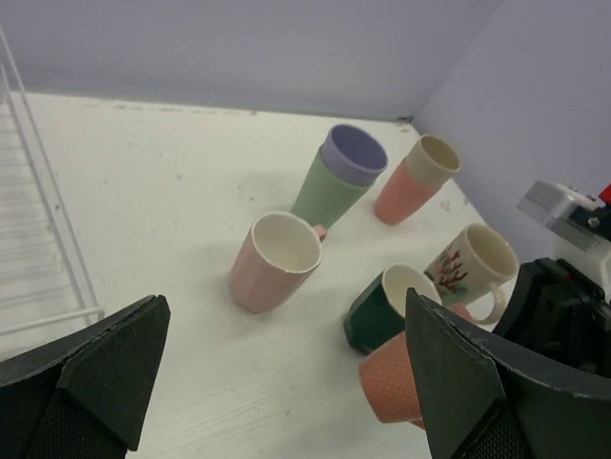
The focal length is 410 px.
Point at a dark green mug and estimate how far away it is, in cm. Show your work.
Position in the image: (375, 316)
Edge pixels: (346, 336), (426, 276)
Span in pixels = sqrt((426 - 346)^2 + (336 - 276)^2) = 100 px
True span ≈ 12.6 cm
Distance from the camera = focal length * true span / span in pixels = 410 * 12.6 / 100 = 51.7 cm
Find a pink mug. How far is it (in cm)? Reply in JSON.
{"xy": [272, 268], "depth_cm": 41.6}
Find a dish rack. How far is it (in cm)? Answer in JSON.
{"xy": [27, 294], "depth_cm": 40.2}
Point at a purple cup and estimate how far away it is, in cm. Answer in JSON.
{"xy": [359, 155], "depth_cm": 56.0}
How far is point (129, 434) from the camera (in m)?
0.120
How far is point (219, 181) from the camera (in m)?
0.605
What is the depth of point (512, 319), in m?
0.292
